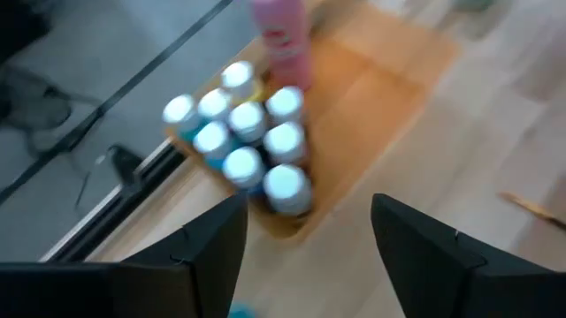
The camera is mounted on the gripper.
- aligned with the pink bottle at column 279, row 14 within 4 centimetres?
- no
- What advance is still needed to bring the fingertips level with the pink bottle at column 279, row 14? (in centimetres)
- 18.5 centimetres
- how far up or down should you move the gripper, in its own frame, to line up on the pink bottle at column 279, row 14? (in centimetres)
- 9.2 centimetres up
